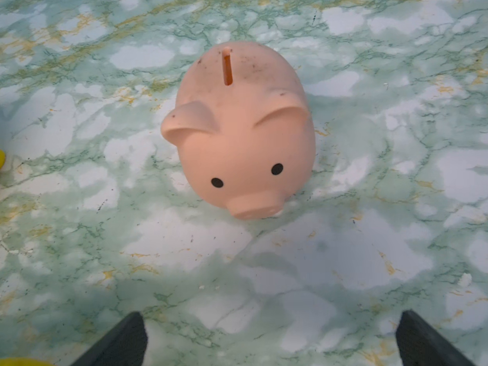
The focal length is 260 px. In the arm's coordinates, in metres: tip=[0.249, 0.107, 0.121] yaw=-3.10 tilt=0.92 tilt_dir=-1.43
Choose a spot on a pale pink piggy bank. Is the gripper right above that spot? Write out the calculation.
Pale pink piggy bank: pixel (238, 125)
Where the gripper would land: (284, 318)
Error right in the image ≈ -0.016 m
Error up in the image ≈ 0.091 m
Image right, in the arm's axes = (cos(yaw), sin(yaw)) = (cos(-3.10), sin(-3.10)) = (-0.999, -0.042)
Image up, in the arm's axes = (-sin(yaw), cos(yaw)) = (0.042, -0.999)
Move = error right · image right + error up · image up = -0.016 · (-0.999, -0.042) + 0.091 · (0.042, -0.999) = (0.020, -0.090) m
New position = tip + move = (0.249, 0.107) + (0.020, -0.090) = (0.269, 0.017) m
Length of the move = √(0.020² + (-0.090)²) = 0.092 m
Lined up (within 0.02 m)? 0.092 ≥ 0.02, so no
